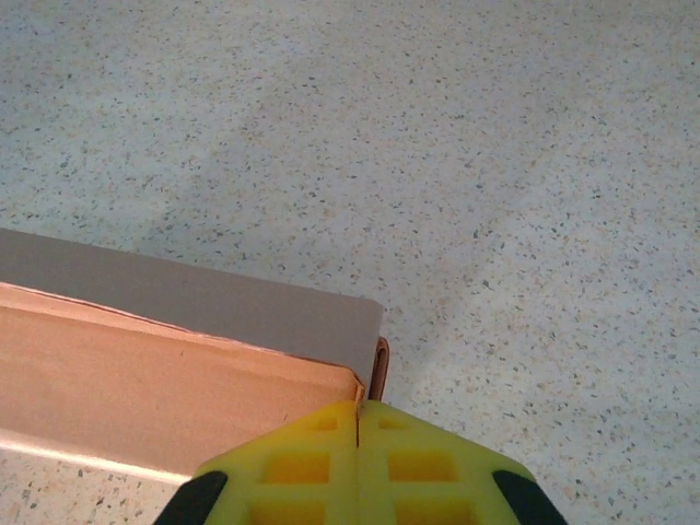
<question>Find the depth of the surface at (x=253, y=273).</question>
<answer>22.9 cm</answer>
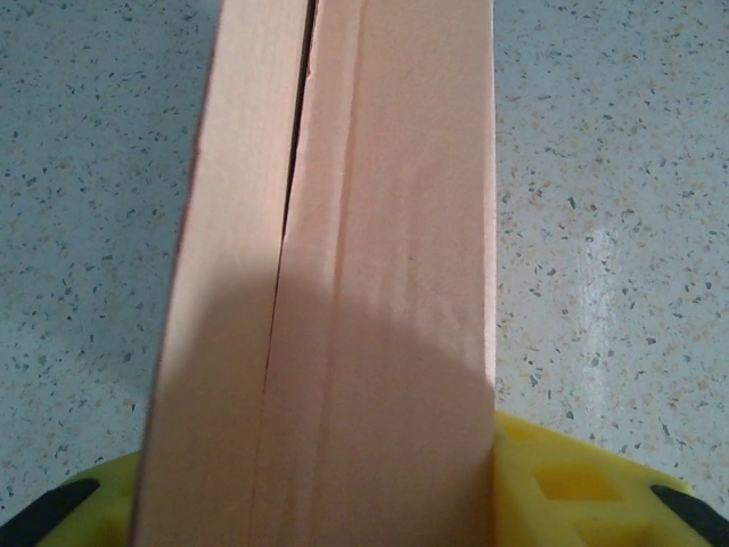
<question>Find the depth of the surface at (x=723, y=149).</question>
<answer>19.9 cm</answer>
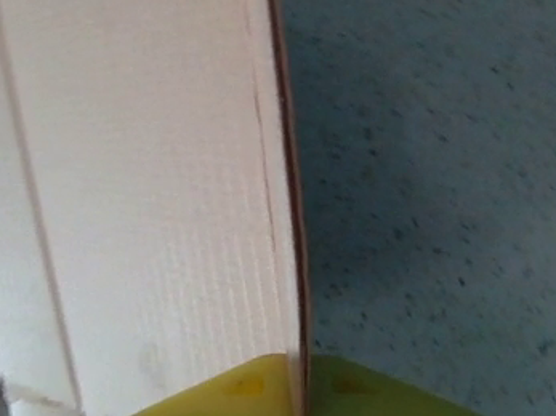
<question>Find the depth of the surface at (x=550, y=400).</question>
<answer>21.7 cm</answer>
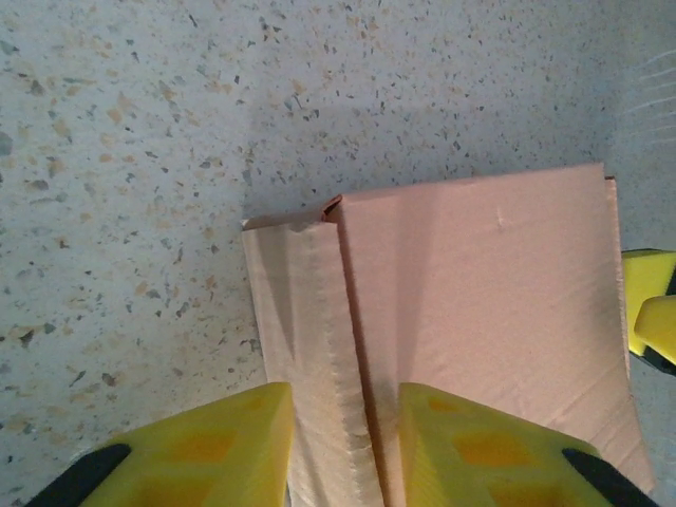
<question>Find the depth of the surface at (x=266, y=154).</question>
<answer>12.0 cm</answer>
